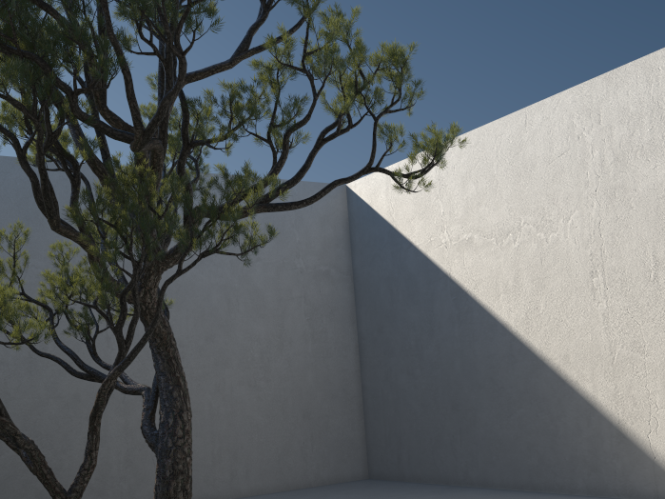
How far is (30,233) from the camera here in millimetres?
6301

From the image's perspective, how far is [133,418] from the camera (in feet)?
21.2

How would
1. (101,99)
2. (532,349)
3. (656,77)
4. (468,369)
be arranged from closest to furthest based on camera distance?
(101,99) < (656,77) < (532,349) < (468,369)

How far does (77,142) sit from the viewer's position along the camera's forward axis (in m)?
3.58

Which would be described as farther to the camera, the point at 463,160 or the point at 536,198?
the point at 463,160

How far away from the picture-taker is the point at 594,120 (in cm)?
573

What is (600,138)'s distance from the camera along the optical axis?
224 inches

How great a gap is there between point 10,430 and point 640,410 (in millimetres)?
3917

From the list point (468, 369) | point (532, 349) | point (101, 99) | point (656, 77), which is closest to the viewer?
point (101, 99)

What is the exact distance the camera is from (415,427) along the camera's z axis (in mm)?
7080

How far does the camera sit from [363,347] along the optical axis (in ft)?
25.3

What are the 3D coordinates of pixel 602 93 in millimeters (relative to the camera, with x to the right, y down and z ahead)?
(1752, -998, 5684)

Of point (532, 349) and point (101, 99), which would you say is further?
point (532, 349)

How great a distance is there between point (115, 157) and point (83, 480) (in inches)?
49.9

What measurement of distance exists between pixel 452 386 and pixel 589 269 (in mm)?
1596

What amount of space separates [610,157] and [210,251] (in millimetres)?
3472

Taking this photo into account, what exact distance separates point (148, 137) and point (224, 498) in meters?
4.54

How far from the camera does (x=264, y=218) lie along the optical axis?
7.48 meters

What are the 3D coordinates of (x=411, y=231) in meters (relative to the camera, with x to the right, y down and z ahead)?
(0.67, -0.14, 7.23)

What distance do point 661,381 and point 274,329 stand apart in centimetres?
332

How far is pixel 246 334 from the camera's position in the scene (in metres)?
7.16

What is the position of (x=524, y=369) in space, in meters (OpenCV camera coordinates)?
(1.40, 0.87, 6.11)

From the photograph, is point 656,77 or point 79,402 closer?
point 656,77
